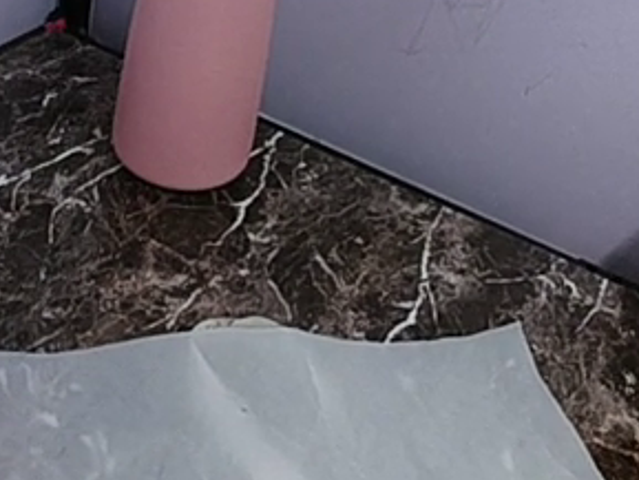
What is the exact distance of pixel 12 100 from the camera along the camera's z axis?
0.674m

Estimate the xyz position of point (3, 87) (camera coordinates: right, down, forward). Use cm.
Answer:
(-30.9, -14.2, 68.5)

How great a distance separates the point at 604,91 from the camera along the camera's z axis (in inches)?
26.19

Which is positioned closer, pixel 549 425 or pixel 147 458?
pixel 147 458

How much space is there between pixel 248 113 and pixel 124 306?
0.191 metres

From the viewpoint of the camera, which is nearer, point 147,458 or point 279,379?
point 147,458

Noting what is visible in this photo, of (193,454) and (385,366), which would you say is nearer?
(193,454)

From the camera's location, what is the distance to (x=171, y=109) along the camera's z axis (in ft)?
1.886

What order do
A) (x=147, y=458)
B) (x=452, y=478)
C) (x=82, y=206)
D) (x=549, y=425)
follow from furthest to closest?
1. (x=82, y=206)
2. (x=549, y=425)
3. (x=452, y=478)
4. (x=147, y=458)

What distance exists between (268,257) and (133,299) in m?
0.119

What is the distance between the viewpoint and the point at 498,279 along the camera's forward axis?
643mm

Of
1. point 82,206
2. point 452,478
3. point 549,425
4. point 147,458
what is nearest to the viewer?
point 147,458

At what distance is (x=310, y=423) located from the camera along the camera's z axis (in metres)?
0.472

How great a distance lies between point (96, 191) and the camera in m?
0.609

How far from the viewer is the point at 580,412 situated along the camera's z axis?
0.547m

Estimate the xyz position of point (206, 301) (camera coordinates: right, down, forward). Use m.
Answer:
(-0.082, 0.046, 0.550)

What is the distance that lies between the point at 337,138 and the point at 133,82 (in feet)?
0.941

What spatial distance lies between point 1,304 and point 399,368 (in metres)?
0.284

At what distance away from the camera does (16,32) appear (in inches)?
30.85

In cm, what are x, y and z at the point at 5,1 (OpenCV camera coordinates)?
(-33.8, -24.7, 73.5)

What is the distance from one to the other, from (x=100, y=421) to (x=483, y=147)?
0.469 m

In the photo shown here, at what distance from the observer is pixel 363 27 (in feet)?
2.391

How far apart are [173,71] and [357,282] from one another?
0.217 meters
